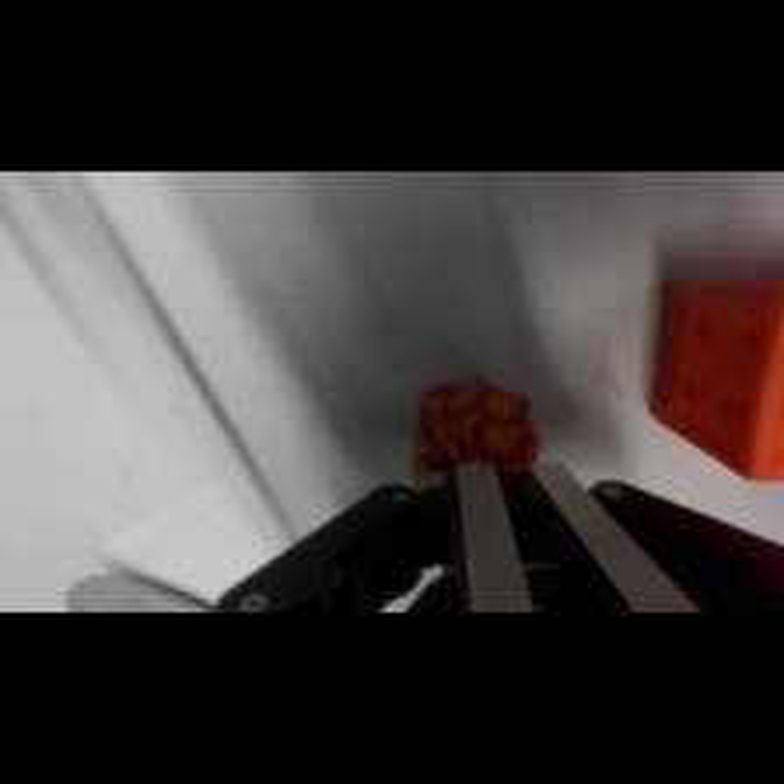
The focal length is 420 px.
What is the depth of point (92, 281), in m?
0.16
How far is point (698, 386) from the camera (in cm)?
14.6
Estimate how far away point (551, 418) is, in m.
0.17
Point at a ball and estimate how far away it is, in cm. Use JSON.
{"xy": [474, 425], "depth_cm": 13.7}
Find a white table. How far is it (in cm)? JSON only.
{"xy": [264, 351], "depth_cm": 16.6}
